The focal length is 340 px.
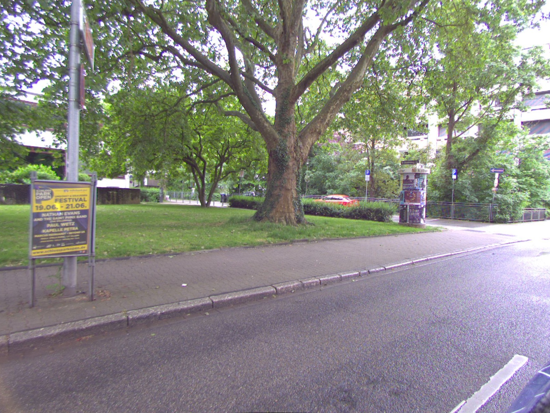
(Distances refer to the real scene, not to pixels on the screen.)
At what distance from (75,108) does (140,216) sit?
1117 centimetres

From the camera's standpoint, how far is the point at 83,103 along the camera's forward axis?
464 centimetres

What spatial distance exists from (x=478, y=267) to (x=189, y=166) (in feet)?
86.1

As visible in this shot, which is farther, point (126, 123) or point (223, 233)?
point (126, 123)

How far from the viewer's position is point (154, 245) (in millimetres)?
7968

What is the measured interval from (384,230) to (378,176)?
22584 mm

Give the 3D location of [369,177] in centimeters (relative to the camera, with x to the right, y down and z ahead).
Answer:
(801, -240, 2905)

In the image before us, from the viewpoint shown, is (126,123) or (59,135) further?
(126,123)

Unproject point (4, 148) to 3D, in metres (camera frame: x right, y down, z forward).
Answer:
(-10.15, -2.11, 12.79)

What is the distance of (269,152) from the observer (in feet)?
39.5

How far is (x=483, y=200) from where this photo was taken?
24.4 m

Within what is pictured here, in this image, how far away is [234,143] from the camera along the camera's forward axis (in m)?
26.6

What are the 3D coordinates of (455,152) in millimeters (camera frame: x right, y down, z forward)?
(13457, -3876, 25466)

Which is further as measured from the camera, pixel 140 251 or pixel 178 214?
pixel 178 214

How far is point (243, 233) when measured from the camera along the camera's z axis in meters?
10.2

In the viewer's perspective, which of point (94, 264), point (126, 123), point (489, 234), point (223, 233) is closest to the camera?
point (94, 264)

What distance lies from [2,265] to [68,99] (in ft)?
10.8

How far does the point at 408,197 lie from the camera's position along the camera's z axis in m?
16.4

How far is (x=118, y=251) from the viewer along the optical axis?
23.6ft

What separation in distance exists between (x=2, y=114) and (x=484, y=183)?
1122 inches

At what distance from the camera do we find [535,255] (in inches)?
395

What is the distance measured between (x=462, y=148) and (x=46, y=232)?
92.6ft

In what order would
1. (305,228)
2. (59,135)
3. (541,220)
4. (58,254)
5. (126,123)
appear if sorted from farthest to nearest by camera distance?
(541,220), (126,123), (59,135), (305,228), (58,254)
